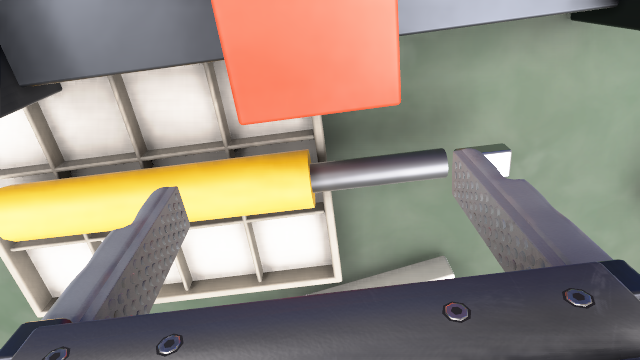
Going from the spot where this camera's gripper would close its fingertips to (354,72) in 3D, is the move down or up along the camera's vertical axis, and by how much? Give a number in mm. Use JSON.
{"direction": "up", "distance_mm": 47}

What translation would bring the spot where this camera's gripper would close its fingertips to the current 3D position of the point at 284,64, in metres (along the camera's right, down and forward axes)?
(-0.013, -0.050, -0.006)

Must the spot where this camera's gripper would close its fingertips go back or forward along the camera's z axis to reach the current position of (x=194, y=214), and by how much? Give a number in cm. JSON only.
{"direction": "forward", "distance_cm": 6.9}

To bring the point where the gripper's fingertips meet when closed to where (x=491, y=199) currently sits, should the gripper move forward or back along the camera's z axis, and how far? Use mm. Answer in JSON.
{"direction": "back", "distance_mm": 39}

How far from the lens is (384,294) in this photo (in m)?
0.07

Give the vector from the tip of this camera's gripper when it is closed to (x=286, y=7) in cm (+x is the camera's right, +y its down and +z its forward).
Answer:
(-1.1, -6.9, -1.5)

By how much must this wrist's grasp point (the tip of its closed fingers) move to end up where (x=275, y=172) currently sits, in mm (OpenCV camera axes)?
(-24, -8, 62)

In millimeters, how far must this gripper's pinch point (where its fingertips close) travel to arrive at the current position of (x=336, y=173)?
69

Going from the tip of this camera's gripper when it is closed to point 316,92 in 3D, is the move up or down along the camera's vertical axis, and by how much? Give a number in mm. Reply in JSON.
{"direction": "up", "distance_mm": 40}

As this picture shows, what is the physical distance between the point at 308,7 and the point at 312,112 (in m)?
0.04

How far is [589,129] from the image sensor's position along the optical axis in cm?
27.4

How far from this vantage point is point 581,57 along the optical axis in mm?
252

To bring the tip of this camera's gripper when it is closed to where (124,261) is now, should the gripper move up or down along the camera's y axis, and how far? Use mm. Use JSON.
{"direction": "down", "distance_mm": 20}

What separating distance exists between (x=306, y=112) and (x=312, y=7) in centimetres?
4.1

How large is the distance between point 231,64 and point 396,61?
66 millimetres

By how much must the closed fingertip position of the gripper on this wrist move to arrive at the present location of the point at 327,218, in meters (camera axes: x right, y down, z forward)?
(0.007, 0.023, 0.111)

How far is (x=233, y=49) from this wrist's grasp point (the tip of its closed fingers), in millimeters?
65

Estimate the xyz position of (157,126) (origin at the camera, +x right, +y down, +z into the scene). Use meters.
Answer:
(-0.106, -0.035, 0.258)

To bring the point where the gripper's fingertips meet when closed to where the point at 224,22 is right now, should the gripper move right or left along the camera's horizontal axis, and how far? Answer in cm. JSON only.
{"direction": "left", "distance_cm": 3.5}

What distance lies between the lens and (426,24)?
203mm
